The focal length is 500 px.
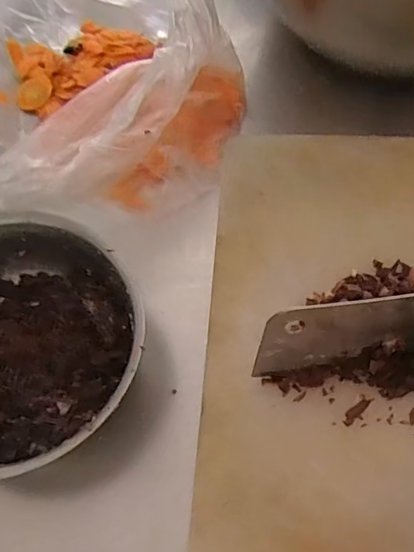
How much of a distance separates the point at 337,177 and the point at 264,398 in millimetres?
179

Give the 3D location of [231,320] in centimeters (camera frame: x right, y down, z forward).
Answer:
(1.7, 3.1, 33.0)

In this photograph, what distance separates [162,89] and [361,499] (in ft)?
0.95

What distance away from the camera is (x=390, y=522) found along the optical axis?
0.842ft

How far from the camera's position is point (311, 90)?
46.0cm

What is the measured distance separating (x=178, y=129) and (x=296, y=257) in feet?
0.43

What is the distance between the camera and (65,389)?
1.012ft

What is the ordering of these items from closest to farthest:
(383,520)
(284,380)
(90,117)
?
1. (383,520)
2. (284,380)
3. (90,117)

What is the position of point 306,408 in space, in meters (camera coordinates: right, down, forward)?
(0.062, 0.083, 0.298)

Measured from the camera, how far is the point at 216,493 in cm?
27.4

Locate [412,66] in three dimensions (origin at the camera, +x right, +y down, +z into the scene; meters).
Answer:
(0.170, -0.170, 0.411)

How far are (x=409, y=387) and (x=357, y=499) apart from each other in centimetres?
7.7

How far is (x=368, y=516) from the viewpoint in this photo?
0.26 metres

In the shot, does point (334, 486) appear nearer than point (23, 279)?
Yes

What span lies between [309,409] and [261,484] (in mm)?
54

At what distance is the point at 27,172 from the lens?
1.094 feet

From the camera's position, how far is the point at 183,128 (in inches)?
15.56

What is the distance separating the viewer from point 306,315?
10.42 inches

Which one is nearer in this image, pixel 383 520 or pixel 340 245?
pixel 383 520

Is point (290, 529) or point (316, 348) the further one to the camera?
point (316, 348)

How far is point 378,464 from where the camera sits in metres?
0.27

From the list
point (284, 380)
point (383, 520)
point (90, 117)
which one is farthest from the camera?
point (90, 117)

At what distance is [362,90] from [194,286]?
0.23 metres
